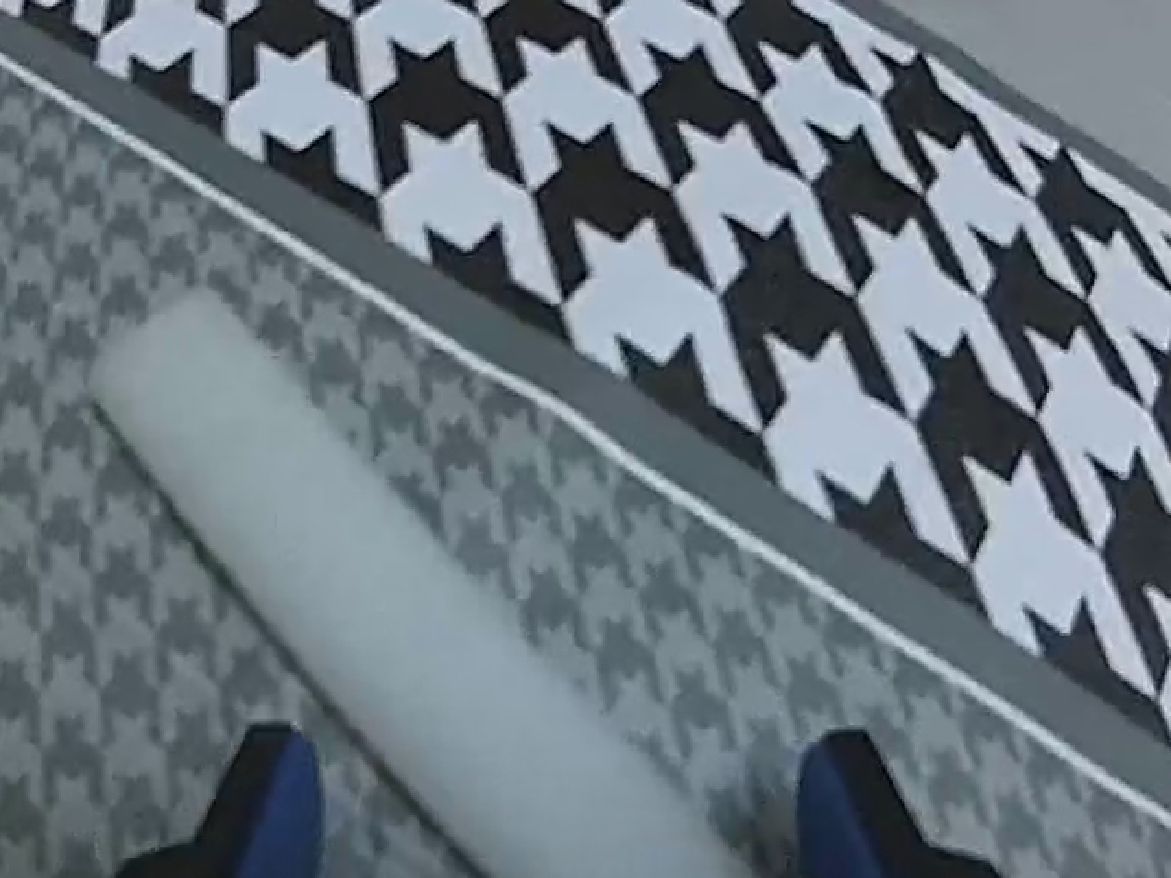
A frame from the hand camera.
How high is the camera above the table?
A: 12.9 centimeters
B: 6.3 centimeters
A: 12.9 centimeters
